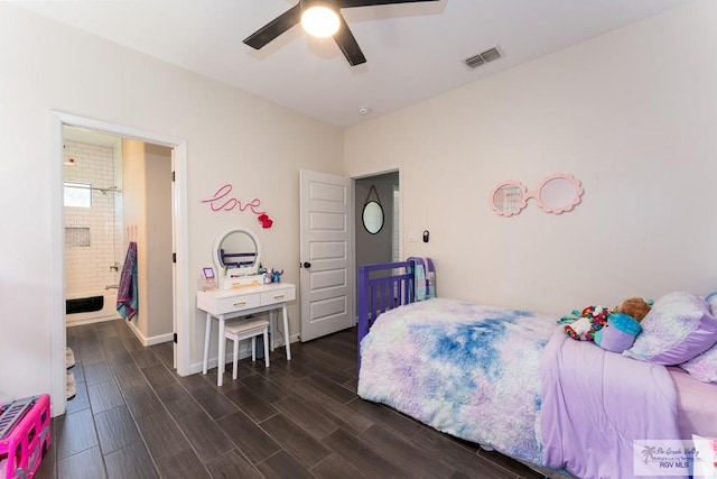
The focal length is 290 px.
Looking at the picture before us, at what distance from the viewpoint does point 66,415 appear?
2.02 metres

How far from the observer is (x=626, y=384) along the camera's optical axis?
4.33 feet

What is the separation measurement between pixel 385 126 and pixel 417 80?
0.81 m

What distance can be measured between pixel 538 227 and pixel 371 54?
203 cm

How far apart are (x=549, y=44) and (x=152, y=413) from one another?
407 centimetres

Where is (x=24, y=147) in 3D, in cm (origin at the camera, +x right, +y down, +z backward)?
(-222, -61, -192)

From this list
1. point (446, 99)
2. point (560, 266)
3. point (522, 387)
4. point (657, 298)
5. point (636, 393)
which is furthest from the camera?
point (446, 99)

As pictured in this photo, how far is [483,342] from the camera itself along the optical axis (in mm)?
1841

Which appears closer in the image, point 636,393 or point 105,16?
point 636,393

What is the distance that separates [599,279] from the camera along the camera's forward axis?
222 centimetres

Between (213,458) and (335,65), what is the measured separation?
298 centimetres

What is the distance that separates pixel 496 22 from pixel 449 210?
1577 millimetres

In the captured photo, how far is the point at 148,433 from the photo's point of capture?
185 centimetres

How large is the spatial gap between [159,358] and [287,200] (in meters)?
2.10

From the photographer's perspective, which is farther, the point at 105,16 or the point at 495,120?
the point at 495,120

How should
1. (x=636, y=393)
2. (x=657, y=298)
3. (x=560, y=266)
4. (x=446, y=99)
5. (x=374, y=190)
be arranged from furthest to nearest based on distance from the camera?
1. (x=374, y=190)
2. (x=446, y=99)
3. (x=560, y=266)
4. (x=657, y=298)
5. (x=636, y=393)

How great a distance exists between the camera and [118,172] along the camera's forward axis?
439 centimetres

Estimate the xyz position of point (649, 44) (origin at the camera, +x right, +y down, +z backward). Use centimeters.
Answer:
(201, -135, -201)

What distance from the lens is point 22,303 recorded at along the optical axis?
6.34 ft

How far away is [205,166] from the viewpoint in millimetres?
2754

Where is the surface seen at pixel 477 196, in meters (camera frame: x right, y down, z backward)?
(1.17, -0.42, -2.85)

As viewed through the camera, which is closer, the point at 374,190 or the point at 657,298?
the point at 657,298

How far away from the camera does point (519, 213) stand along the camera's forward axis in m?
2.59
